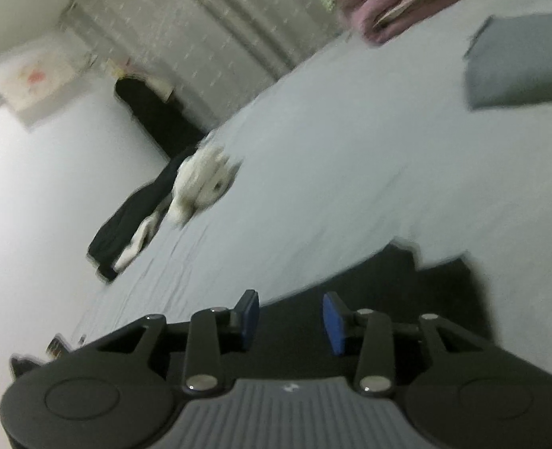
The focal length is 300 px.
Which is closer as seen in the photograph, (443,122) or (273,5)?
(443,122)

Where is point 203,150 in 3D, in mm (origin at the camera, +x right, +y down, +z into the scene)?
(-176, -177, 684)

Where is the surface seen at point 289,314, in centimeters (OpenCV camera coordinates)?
(1.1, 7.5, 24.2)

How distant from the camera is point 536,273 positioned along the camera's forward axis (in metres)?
0.128

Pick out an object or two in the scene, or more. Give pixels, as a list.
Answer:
- grey pillow (533, 65)

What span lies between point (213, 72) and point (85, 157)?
1.229m

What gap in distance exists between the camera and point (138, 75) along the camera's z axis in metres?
2.207

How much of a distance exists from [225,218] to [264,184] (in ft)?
0.329

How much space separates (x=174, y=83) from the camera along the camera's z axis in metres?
2.280

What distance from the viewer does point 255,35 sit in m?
1.942

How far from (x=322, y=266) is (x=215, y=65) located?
2355mm

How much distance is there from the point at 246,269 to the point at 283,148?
0.312 metres

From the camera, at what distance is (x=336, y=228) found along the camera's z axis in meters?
0.308

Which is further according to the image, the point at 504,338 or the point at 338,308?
the point at 504,338

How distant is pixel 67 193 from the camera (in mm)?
1657

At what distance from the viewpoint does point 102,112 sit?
2.079 meters

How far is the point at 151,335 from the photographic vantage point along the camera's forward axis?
7.7cm

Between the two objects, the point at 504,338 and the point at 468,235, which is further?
the point at 468,235
